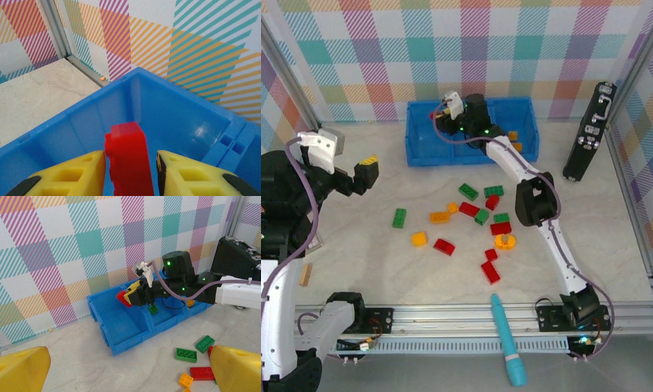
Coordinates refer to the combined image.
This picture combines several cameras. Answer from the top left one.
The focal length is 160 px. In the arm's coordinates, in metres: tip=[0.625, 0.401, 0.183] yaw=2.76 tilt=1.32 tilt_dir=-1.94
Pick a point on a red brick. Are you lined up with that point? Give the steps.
Red brick: pixel (126, 159)
Where the gripper would land if lowered straight down: (131, 159)
Offset right in the picture ≈ -0.002 m
Offset up in the picture ≈ -0.006 m
Picture right, in the arm's axes = (cos(yaw), sin(yaw)) = (cos(2.76), sin(2.76)) = (-0.928, 0.372)
Picture up, in the arm's axes = (-sin(yaw), cos(yaw)) = (-0.372, -0.928)
Move = offset right × picture right + offset up × picture up = -0.002 × (-0.928, 0.372) + (-0.006) × (-0.372, -0.928) = (0.004, 0.005) m
New position = tip + move = (0.625, 0.401) + (0.004, 0.005) = (0.629, 0.406) m
Length of the move = √(0.004² + 0.005²) = 0.006 m
Lined up (within 0.02 m)? 0.006 < 0.02, so yes
